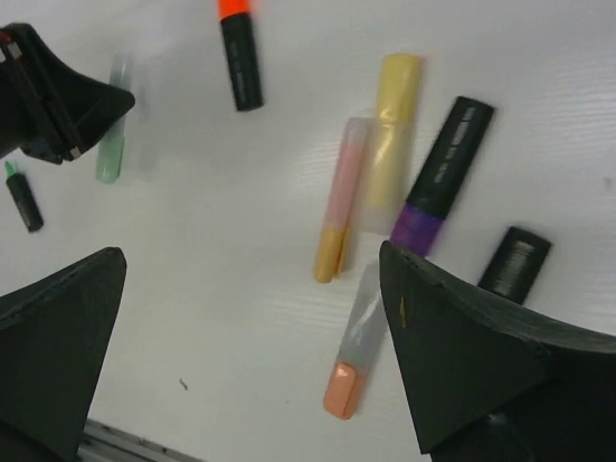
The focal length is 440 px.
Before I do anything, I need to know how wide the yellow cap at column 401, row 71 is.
Something like 23 millimeters.
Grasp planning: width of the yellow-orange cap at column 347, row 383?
That'd be about 24 millimeters.
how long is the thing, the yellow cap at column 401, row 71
It measures roughly 42 millimeters.
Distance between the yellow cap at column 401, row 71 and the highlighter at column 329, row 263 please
roughly 136 millimeters
